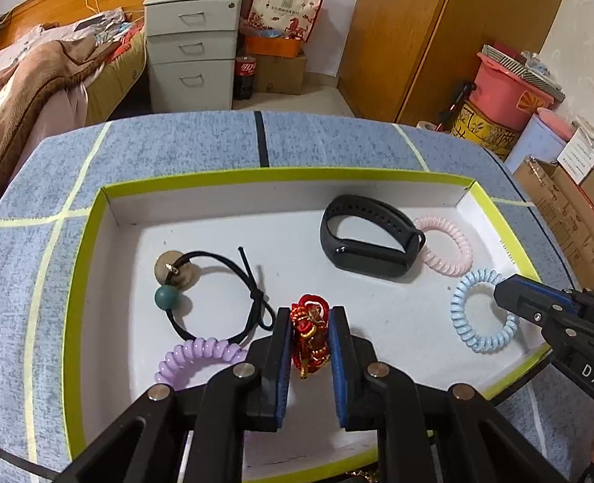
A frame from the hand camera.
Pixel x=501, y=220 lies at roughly seven inches from the camera.
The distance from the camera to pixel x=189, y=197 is six inches.
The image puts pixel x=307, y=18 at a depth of forty-two inches.
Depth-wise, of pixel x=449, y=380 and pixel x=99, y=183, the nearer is pixel x=449, y=380.
